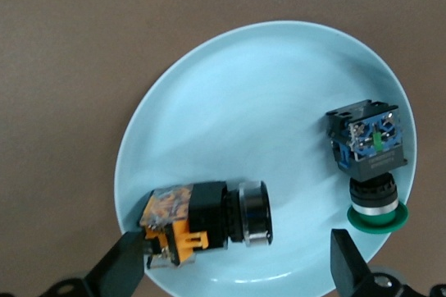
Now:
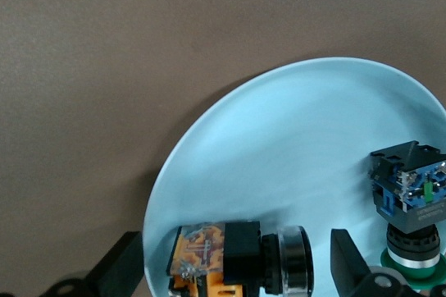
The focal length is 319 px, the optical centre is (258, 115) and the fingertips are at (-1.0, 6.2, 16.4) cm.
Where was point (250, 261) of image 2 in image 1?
[213, 211]
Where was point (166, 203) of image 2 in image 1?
[137, 167]
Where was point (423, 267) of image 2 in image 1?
[382, 213]
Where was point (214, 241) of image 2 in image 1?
[182, 198]
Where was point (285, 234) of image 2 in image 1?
[246, 187]
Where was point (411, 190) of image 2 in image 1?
[362, 141]
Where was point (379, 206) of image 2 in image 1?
[338, 162]
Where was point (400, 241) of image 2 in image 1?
[359, 191]
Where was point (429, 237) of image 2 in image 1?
[384, 185]
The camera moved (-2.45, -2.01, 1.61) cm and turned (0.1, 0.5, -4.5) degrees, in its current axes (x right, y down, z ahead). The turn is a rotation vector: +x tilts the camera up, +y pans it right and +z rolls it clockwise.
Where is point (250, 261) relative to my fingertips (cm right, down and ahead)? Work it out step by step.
In image 1: (213, 211)
Lens distortion: small
Corrected for the turn = (213, 211) rotated by (-0.1, -0.5, 4.5) degrees = (203, 208)
Disparity in y = 208 - 261 = -53 px
Pixels from centre = 208 - 115 = 93 px
Depth = (focal length × move down - pixels from centre × move ahead) / disparity = (319 × (-2.01) - 93 × 1.61) / (-53) = (-641.19 - 149.73) / (-53) = -790.92 / (-53) = 14.9 cm
Right of the camera = (x - centre x) × depth / focal length = (250 - 258) × 14.9 / 319 = -0.4 cm
Down from the camera = (y - centre y) × depth / focal length = (261 - 115) × 14.9 / 319 = 6.8 cm
From the fingertips = (right, down, depth) - fingertips = (-0.4, 6.8, 14.9) - (-1.0, 6.2, 16.4) = (0.6, 0.6, -1.5) cm
Between the fingers? yes
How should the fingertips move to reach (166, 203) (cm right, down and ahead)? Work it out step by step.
In image 1: (137, 167)
Lens distortion: small
Corrected for the turn = (137, 167) rotated by (-0.1, -0.5, 4.5) degrees = (130, 158)
Disparity in y = 158 - 203 = -45 px
Pixels from centre = 158 - 115 = 43 px
Depth = (focal length × move down - pixels from centre × move ahead) / disparity = (319 × (-2.01) - 43 × 1.61) / (-45) = (-641.19 - 69.23) / (-45) = -710.42 / (-45) = 15.8 cm
Right of the camera = (x - centre x) × depth / focal length = (166 - 258) × 15.8 / 319 = -4.6 cm
Down from the camera = (y - centre y) × depth / focal length = (203 - 115) × 15.8 / 319 = 4.4 cm
From the fingertips = (right, down, depth) - fingertips = (-4.6, 4.4, 15.8) - (-1.0, 6.2, 16.4) = (-3.6, -1.8, -0.6) cm
Between the fingers? no
